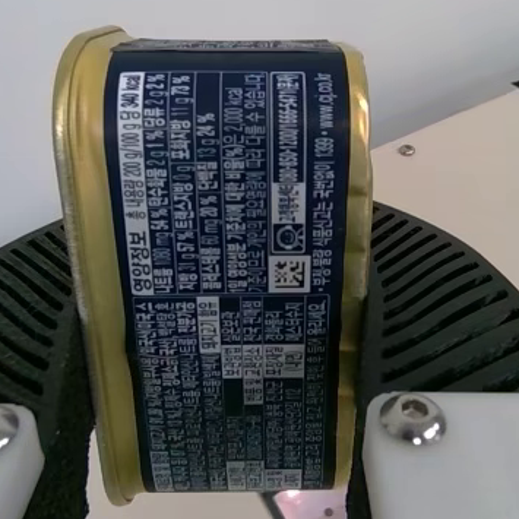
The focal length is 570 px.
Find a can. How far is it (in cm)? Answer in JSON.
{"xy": [228, 287], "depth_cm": 9.5}
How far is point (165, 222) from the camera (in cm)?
9.1
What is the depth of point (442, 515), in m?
0.058
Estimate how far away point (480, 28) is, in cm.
55.8
